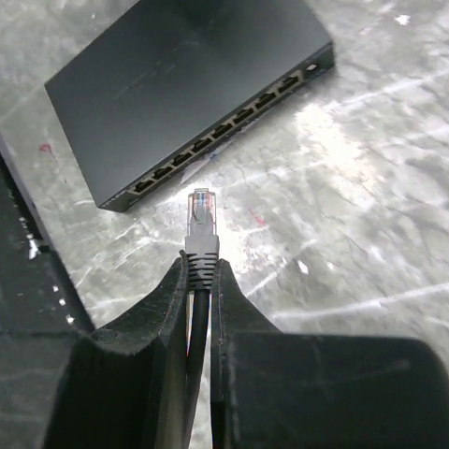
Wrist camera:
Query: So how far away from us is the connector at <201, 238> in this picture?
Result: 147 mm
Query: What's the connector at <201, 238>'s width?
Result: 13 mm
